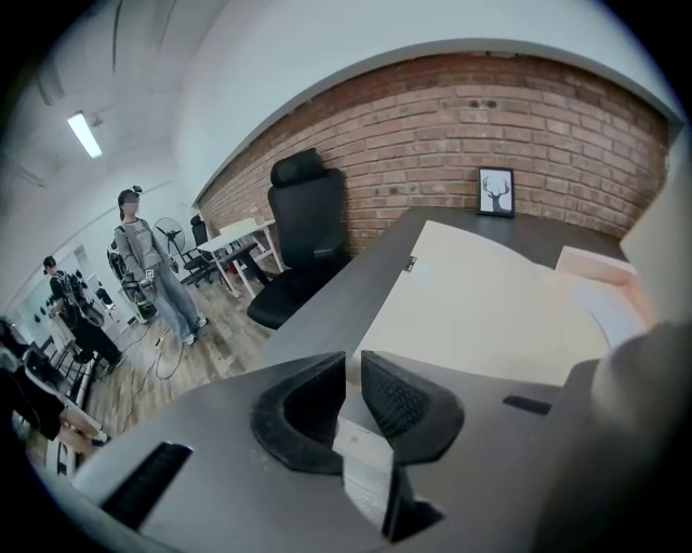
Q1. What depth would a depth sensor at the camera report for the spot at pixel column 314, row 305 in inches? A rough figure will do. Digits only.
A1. 11

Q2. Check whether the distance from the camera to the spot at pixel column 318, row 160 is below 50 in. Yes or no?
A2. Yes

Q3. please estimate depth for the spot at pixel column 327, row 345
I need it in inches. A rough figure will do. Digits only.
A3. 8

